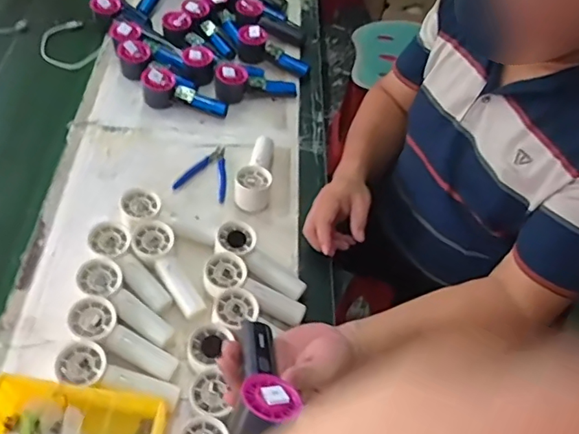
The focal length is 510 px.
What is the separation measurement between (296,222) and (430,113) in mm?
265

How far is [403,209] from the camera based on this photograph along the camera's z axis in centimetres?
82.9

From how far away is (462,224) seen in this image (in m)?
0.754

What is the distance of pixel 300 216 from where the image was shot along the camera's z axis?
818 millimetres

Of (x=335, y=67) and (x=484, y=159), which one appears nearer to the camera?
(x=484, y=159)

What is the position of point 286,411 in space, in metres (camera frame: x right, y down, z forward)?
(-0.003, 0.177, 0.463)

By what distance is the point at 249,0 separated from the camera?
1086mm

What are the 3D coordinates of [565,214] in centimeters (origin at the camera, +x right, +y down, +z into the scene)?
(32.6, -0.3, 60.5)

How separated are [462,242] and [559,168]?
193 millimetres

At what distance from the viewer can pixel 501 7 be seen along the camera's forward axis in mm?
546

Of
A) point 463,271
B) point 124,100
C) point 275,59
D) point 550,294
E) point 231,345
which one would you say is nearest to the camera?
point 231,345

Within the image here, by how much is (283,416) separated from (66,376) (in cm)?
29.3

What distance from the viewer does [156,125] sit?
0.903m

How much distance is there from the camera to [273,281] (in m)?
0.730

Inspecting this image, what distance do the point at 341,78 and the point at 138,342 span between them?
1.686 metres

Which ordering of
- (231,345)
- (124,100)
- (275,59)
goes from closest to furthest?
1. (231,345)
2. (124,100)
3. (275,59)

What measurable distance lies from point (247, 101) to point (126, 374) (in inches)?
20.83

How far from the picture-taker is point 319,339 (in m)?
0.567

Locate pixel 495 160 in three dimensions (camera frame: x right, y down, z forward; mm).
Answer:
(273, -75, 681)

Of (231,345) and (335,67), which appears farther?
(335,67)

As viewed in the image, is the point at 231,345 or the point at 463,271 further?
the point at 463,271

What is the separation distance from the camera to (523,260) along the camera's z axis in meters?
0.630
